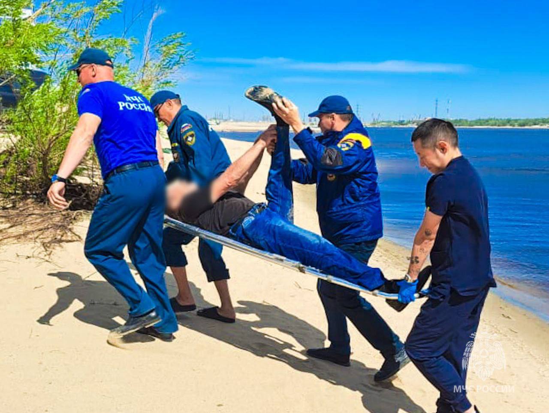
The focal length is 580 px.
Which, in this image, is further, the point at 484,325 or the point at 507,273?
the point at 507,273

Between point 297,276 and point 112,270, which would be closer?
point 112,270

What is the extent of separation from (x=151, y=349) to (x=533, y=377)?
11.6ft

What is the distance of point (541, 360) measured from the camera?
19.7 feet

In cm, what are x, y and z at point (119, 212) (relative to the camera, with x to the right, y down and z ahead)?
(-110, 4, 409)

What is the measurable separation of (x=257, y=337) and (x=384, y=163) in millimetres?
36702

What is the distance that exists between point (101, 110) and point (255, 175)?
15437 mm

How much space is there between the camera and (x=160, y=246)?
452cm

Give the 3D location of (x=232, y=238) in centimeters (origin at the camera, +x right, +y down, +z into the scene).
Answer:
(-31, 24, 427)

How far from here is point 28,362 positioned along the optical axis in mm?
3949

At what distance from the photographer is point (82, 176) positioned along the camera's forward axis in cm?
992

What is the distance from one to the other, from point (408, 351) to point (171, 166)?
2.65m

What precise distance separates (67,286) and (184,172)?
188 cm

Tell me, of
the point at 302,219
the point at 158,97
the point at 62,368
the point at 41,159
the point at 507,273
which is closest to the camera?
the point at 62,368

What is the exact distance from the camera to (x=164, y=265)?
464cm

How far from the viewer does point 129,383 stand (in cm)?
382

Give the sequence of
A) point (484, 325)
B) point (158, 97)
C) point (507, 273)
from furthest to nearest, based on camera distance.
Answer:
1. point (507, 273)
2. point (484, 325)
3. point (158, 97)

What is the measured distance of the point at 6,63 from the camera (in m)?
7.39

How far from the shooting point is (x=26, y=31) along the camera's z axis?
7449 millimetres

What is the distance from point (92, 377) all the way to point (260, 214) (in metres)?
1.59

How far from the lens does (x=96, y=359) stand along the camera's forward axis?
409 cm

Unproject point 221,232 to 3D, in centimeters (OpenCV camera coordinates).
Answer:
(-40, 19, 434)

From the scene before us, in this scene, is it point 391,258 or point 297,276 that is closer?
point 297,276
